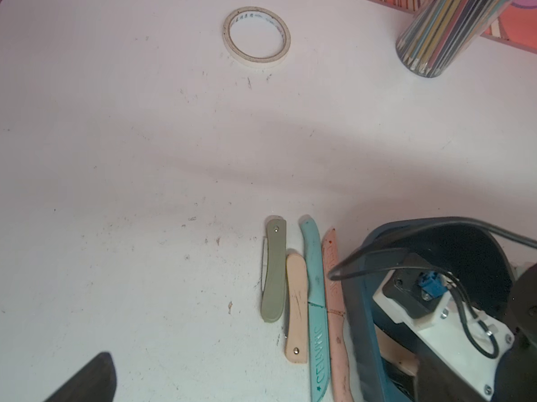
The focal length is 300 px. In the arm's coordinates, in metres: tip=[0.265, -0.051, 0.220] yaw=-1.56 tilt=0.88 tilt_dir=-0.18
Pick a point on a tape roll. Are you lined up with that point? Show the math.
Tape roll: at (248, 12)
Going straight down, the gripper lands at: (211, 344)
Error right in the picture ≈ 0.029 m
Error up in the picture ≈ 0.389 m
Picture right, in the arm's axes = (cos(yaw), sin(yaw)) = (cos(-1.56), sin(-1.56)) = (0.011, -1.000)
Picture up, in the arm's axes = (-sin(yaw), cos(yaw)) = (1.000, 0.011)
Move = error right × picture right + error up × picture up = 0.029 × (0.011, -1.000) + 0.389 × (1.000, 0.011) = (0.389, -0.025) m
New position = tip + move = (0.265, -0.051) + (0.389, -0.025) = (0.654, -0.076) m
Length of the move = √(0.389² + (-0.025)²) = 0.390 m
Lined up (within 0.02 m)? 0.390 ≥ 0.02, so no
